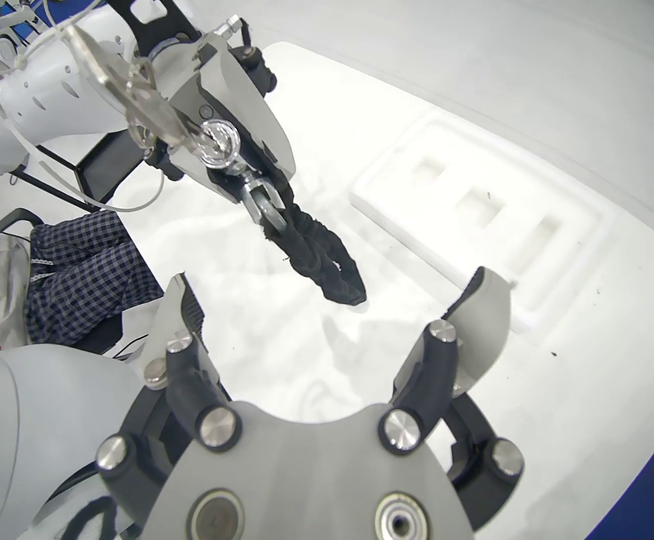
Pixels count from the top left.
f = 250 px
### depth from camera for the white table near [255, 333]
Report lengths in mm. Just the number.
388

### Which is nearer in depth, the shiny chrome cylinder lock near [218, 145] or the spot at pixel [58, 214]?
shiny chrome cylinder lock near [218, 145]

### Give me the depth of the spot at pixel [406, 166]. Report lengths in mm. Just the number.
373

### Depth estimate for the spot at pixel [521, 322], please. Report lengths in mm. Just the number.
272

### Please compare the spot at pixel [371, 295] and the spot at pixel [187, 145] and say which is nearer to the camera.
spot at pixel [187, 145]

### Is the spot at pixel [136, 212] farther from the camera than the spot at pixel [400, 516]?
yes

